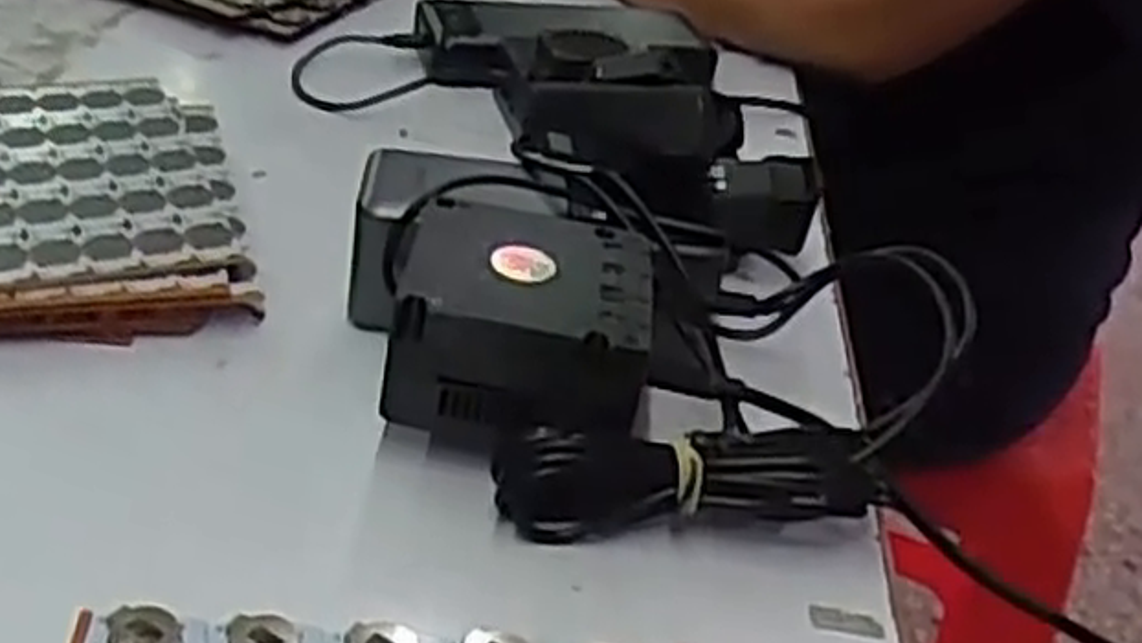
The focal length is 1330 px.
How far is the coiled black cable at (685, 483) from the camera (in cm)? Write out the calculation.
Edge pixels: (494, 496), (878, 491)
Physical span: about 11.4 cm
Apparent span = sqrt((878 - 494)^2 + (496 - 491)^2) = 384 px
Distance = focal length * physical span / apparent span = 1330 * 11.4 / 384 = 39.5 cm
